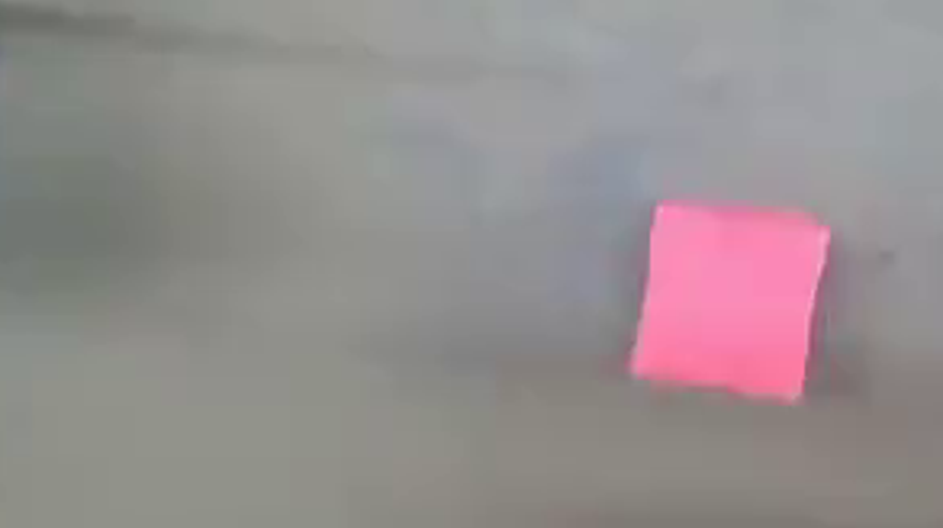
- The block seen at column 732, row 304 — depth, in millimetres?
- 424 millimetres
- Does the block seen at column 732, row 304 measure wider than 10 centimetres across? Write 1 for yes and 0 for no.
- 0
